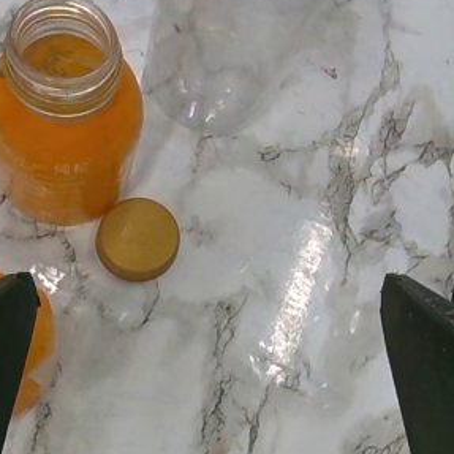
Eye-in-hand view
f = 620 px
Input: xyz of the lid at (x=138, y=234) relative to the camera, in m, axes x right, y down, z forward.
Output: (-0.045, 0.011, 0.297)
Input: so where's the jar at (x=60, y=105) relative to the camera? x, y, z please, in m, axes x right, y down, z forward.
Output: (-0.058, -0.036, 0.209)
